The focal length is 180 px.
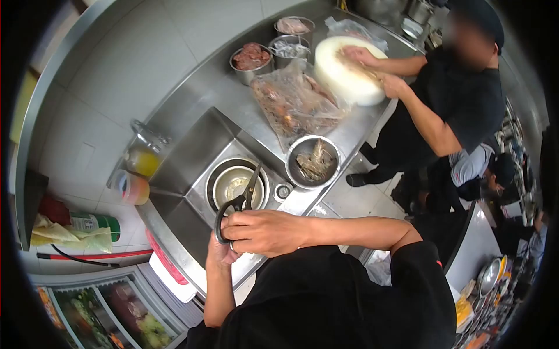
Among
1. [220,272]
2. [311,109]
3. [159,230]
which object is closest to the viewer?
[220,272]

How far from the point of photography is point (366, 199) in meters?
1.248

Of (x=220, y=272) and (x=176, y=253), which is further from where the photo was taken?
(x=176, y=253)

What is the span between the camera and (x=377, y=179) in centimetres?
122.0

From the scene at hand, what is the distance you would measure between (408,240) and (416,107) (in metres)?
0.384

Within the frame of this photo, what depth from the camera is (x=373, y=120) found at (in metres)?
0.682

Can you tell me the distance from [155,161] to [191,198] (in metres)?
0.367

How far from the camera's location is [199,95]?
0.706 meters

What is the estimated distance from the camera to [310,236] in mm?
267

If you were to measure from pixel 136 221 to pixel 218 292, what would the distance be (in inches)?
34.01

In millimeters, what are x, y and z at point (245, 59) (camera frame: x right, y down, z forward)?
(-137, -444, 602)

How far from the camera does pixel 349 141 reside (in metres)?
0.620

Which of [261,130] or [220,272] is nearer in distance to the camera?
[220,272]

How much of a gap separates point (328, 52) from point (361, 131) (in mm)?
360

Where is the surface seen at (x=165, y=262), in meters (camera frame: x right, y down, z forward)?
(-0.626, 0.501, 0.732)

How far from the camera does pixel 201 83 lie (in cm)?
71.0

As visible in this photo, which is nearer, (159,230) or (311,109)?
(311,109)

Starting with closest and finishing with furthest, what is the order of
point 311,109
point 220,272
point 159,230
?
1. point 220,272
2. point 311,109
3. point 159,230

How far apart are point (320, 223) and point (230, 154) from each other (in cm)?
78.8

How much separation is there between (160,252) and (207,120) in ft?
2.685

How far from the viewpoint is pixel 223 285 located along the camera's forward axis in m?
0.307

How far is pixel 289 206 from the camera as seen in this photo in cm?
58.7

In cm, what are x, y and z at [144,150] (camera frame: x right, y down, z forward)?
(-53.7, -8.0, 55.3)
